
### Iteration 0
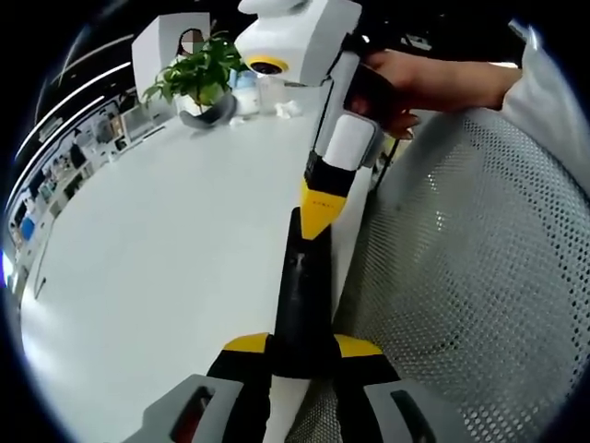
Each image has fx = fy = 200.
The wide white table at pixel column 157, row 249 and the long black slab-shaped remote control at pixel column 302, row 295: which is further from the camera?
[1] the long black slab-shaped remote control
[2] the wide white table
2

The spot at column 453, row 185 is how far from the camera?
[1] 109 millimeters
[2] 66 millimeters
1

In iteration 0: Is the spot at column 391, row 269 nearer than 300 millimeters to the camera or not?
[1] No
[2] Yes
2


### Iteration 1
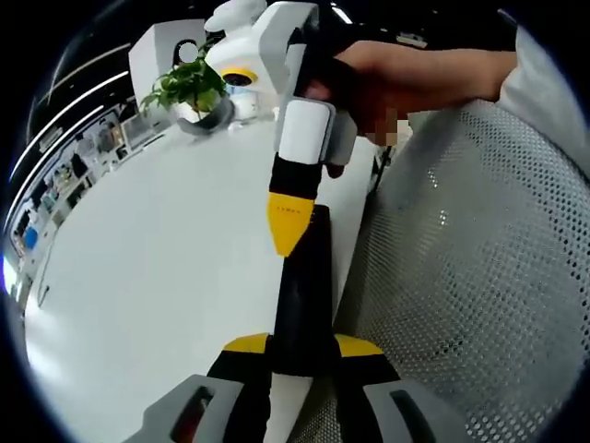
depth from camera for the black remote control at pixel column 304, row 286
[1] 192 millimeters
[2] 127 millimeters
2

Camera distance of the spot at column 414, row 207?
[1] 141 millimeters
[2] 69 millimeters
1

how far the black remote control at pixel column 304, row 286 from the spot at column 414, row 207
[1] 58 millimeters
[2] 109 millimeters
2

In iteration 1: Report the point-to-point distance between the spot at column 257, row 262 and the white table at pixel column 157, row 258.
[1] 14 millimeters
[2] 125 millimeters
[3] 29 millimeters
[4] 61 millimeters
2

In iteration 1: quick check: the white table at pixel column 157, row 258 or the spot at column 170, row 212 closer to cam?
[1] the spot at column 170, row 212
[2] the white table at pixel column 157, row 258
2

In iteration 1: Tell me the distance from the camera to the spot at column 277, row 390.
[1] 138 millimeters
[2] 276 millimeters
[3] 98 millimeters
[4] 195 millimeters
3

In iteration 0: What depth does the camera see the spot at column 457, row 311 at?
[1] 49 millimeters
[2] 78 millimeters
2

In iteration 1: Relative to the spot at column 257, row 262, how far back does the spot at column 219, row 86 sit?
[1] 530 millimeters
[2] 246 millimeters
2

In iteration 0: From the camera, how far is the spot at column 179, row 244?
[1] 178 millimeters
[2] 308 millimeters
1

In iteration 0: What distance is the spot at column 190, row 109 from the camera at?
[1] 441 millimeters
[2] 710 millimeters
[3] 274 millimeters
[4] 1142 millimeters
1

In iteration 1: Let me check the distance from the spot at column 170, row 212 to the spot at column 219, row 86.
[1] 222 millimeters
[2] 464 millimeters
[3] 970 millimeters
2

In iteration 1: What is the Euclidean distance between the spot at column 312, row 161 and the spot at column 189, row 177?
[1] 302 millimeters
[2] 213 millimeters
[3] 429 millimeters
1

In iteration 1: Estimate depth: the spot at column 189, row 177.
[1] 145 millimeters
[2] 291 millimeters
2

